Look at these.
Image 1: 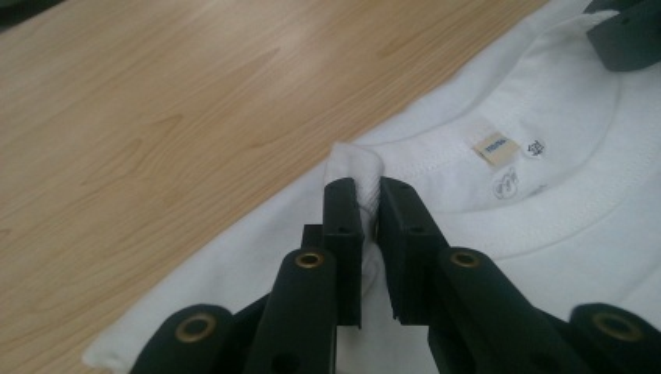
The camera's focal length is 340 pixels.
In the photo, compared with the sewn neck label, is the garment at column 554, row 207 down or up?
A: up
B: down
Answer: B
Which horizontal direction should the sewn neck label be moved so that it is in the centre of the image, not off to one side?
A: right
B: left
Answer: B
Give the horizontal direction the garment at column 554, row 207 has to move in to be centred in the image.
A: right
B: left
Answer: B
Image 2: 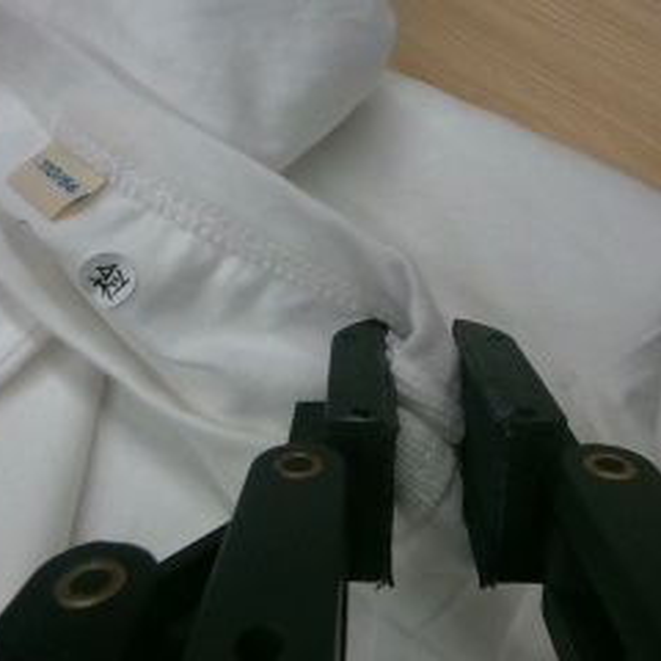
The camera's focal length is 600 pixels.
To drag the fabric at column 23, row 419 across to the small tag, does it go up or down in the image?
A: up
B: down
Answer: A
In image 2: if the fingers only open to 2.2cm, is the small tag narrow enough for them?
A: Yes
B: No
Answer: A
